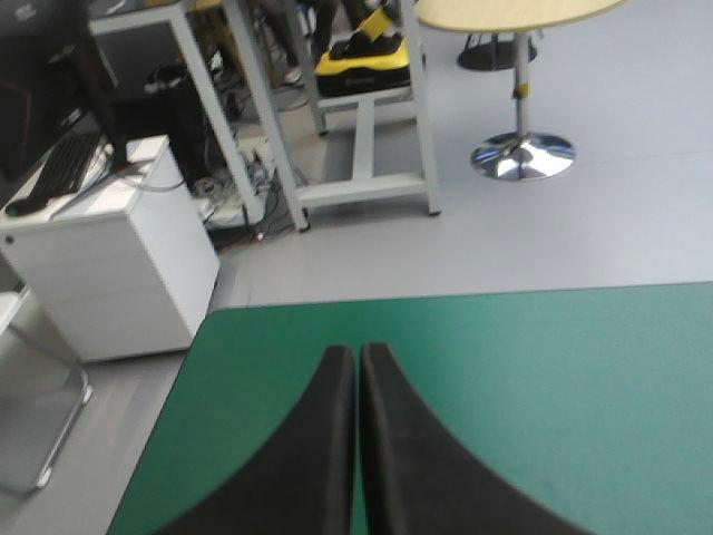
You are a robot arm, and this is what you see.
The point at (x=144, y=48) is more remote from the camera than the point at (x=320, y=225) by 1.4 feet.
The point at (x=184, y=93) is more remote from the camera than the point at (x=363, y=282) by 1.6 feet.
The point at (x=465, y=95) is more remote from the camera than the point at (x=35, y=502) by 5.2 feet.
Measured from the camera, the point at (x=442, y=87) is 10.5 feet away.
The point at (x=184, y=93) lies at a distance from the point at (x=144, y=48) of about 1.5 feet.
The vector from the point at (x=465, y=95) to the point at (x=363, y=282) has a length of 5.3 feet.
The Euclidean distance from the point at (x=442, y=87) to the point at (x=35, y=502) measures 8.9 feet.
